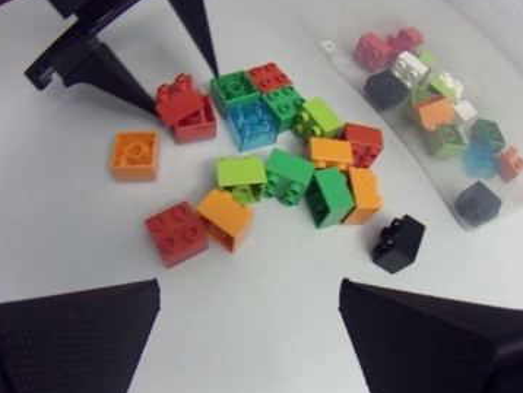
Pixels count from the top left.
[request] Tell me how wide the green brick near x=288, y=168 is. A rough figure will do.
[reply] around 1 inch
